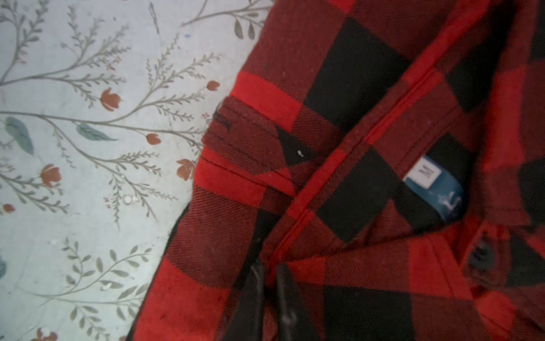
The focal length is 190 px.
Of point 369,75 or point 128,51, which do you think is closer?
point 369,75

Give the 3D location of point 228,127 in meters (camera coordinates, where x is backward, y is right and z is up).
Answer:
(-0.089, -0.020, 0.017)

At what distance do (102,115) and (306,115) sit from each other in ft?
0.379

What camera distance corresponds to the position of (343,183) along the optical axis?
0.088 m

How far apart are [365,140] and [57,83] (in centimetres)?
16.9

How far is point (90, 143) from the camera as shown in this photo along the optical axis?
0.110 m

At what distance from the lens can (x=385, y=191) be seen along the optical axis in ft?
0.290

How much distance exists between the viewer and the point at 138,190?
11.1cm

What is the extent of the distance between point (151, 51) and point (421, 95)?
0.140 metres

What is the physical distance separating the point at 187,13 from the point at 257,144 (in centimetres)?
8.4

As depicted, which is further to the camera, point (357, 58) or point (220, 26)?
point (220, 26)

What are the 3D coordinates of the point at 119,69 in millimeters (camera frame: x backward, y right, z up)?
(-108, -86, 52)

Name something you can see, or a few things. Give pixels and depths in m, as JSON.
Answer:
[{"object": "plaid shirt", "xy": [353, 118], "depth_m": 0.089}]

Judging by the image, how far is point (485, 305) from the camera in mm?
93

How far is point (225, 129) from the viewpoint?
0.292ft

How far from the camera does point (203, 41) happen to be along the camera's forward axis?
10.8 centimetres

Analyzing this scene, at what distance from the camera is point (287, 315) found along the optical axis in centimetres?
6.6

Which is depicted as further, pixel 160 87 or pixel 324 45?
pixel 160 87
